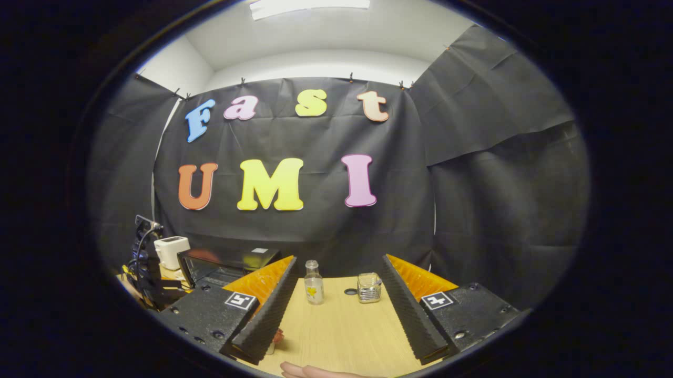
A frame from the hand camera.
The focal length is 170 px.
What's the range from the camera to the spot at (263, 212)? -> approximately 78.6 cm
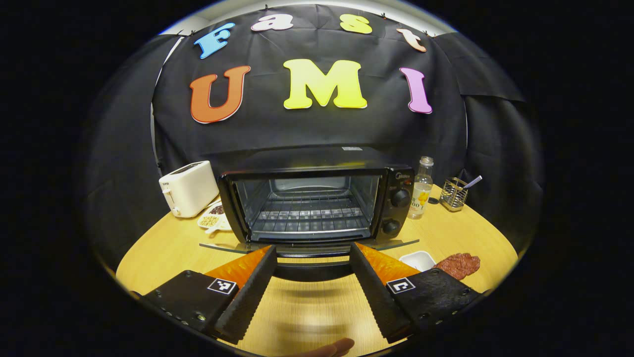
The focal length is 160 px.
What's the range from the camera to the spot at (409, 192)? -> approximately 22.8 cm
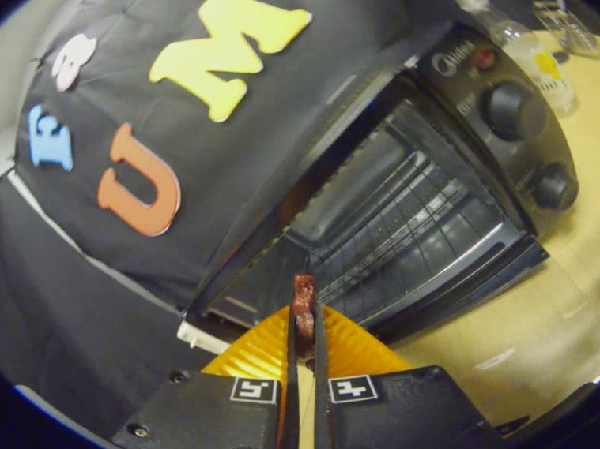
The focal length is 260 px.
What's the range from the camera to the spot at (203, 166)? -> approximately 55.7 cm
